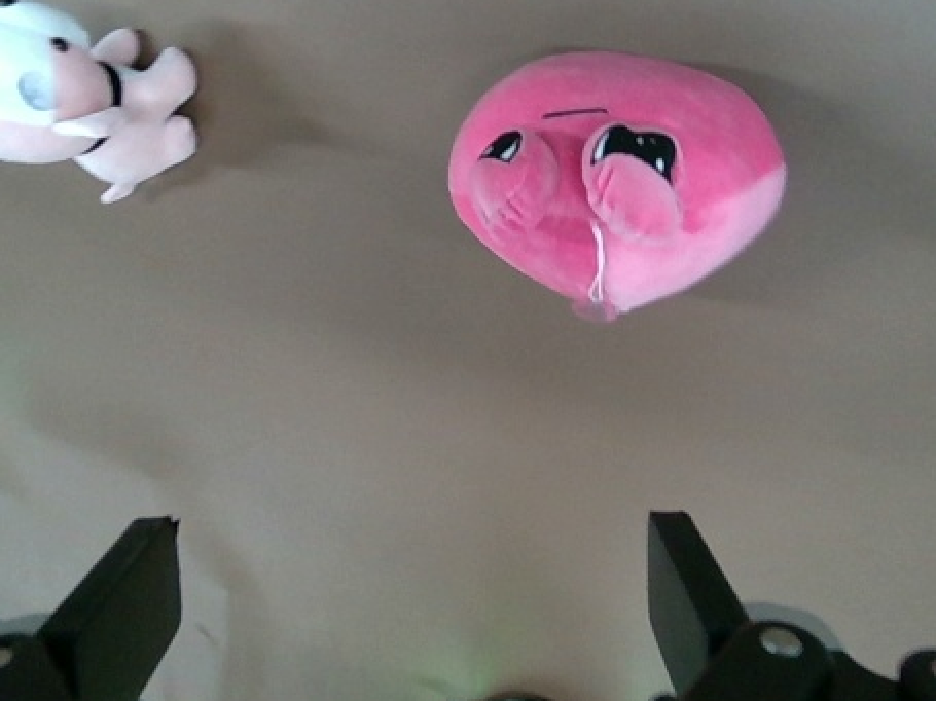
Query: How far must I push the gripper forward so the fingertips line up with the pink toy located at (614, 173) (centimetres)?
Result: 19.8 centimetres
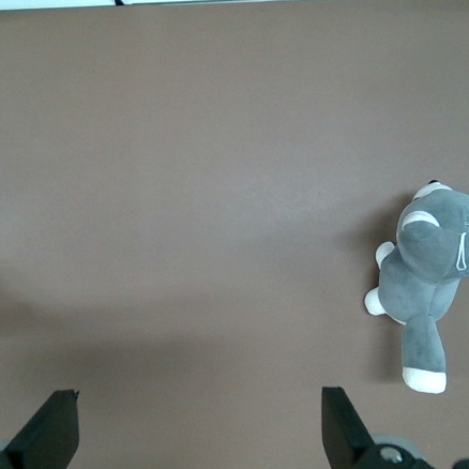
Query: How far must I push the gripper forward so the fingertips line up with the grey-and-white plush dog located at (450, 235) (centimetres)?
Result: 32.3 centimetres
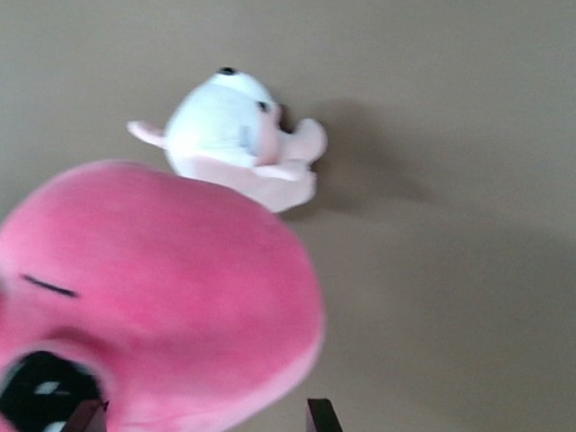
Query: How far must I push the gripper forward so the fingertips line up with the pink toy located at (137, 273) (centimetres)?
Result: 2.5 centimetres
